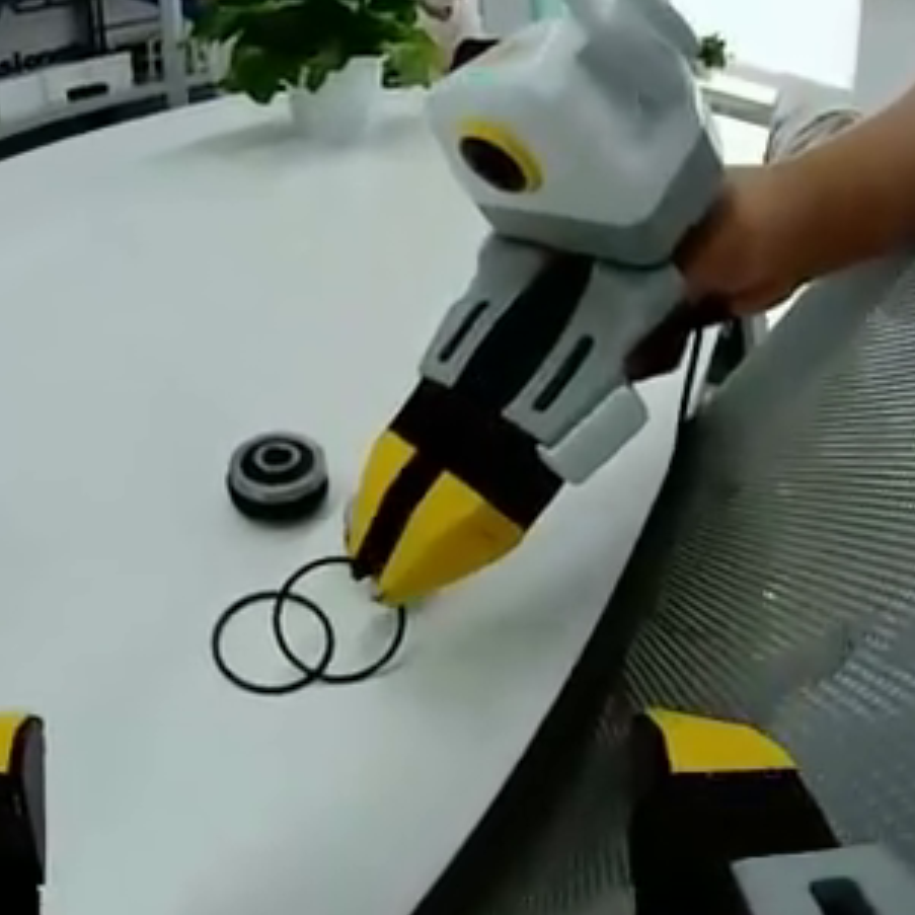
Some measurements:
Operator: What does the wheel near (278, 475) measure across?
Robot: 4.3 cm
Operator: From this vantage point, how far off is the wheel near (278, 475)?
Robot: 26.5 cm
